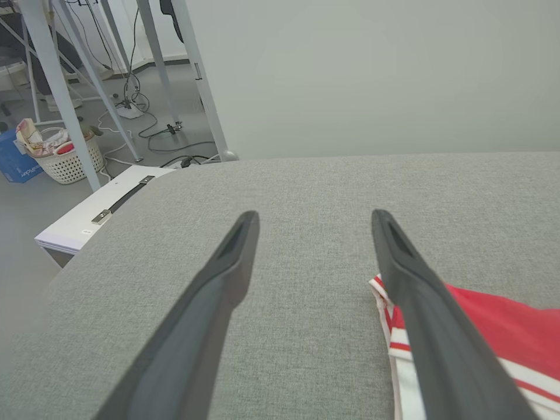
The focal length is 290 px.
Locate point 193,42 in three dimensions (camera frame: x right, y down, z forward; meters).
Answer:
(-0.176, -0.343, 0.579)

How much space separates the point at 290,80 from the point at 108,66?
230.5cm

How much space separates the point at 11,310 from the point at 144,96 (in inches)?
64.95

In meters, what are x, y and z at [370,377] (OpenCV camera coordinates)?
(0.061, 0.113, 0.188)

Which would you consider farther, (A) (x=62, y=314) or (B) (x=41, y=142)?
(B) (x=41, y=142)

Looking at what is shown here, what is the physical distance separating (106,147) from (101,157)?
206mm

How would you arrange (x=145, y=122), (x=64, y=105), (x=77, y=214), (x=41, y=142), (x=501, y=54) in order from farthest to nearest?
1. (x=145, y=122)
2. (x=41, y=142)
3. (x=64, y=105)
4. (x=77, y=214)
5. (x=501, y=54)

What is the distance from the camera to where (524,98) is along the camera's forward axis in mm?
488

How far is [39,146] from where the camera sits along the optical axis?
4.093ft

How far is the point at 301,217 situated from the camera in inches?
12.50

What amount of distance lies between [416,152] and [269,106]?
35.0 centimetres

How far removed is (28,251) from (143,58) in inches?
83.64

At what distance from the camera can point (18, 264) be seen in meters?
0.99

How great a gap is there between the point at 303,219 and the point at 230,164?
0.21 meters

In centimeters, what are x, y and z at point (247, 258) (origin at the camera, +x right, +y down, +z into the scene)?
(-1.0, 1.5, 8.8)

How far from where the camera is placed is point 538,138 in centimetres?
53.0

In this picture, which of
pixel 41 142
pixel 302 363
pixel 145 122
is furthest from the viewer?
pixel 145 122

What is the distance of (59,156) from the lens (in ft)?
3.89

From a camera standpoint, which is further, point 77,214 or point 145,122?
point 145,122

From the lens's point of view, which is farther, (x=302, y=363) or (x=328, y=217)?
(x=328, y=217)

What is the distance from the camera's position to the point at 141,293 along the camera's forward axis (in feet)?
0.92

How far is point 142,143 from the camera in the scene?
4.908 ft

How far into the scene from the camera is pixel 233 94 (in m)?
0.64
